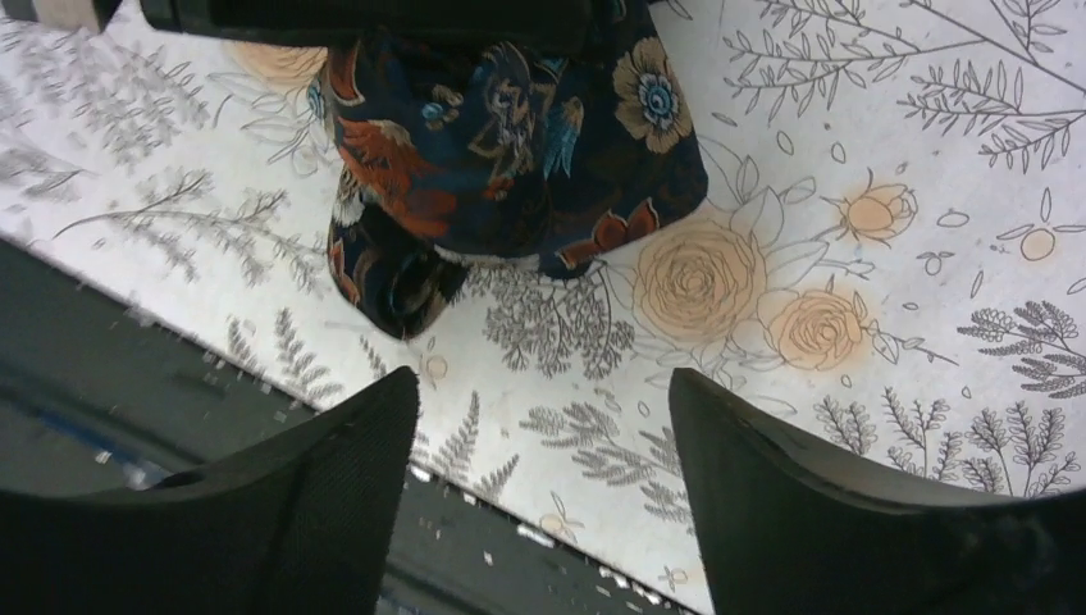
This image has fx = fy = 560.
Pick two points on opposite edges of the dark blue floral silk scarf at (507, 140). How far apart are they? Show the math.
Actual size ≈ 10.0 cm
Endpoints: (334, 205), (675, 79)
Size in pixels = sqrt((675 - 334)^2 + (205 - 79)^2) = 364 px
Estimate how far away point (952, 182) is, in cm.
15.8
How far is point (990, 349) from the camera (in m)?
0.17
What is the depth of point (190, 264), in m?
0.19
